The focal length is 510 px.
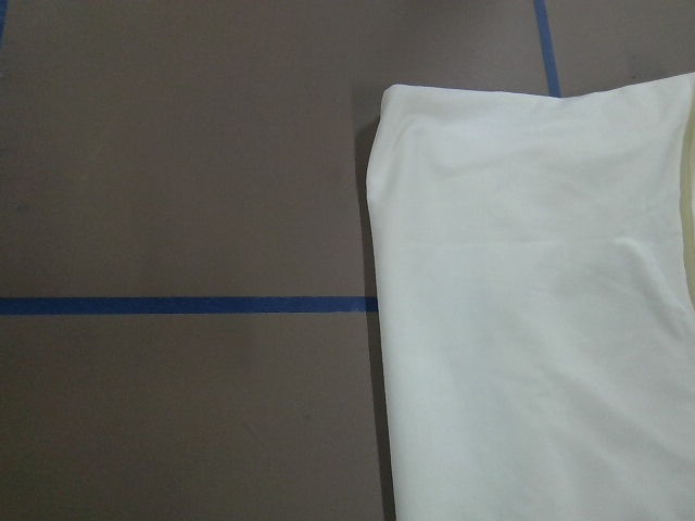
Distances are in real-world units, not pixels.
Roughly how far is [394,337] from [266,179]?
132 millimetres

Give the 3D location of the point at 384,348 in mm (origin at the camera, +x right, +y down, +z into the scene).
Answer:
(22, 52, 307)

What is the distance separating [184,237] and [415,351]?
159mm

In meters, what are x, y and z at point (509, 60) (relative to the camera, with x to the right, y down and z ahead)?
(0.126, -0.158, 0.393)

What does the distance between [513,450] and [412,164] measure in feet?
0.645

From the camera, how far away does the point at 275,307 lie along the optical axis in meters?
0.309

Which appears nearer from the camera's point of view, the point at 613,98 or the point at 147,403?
the point at 147,403

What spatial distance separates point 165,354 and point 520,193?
0.846 ft

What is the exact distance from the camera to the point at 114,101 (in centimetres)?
33.0

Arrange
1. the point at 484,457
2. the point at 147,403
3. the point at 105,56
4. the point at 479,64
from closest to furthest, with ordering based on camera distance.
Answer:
1. the point at 147,403
2. the point at 484,457
3. the point at 105,56
4. the point at 479,64

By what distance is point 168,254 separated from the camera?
0.308 m

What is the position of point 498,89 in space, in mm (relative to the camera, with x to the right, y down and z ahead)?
(115, -132, 384)

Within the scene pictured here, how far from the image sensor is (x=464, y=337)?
1.039 feet

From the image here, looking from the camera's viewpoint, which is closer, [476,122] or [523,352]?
[523,352]

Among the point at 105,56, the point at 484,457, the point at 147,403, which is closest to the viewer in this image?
the point at 147,403

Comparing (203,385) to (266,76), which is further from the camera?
(266,76)

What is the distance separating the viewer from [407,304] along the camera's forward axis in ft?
1.031

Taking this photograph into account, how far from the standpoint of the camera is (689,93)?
1.336ft

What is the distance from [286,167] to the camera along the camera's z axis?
0.337 meters

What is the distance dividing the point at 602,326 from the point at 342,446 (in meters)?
0.188

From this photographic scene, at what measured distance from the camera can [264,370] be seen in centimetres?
29.8

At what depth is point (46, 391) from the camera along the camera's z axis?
0.908 ft

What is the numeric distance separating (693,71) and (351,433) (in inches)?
16.20
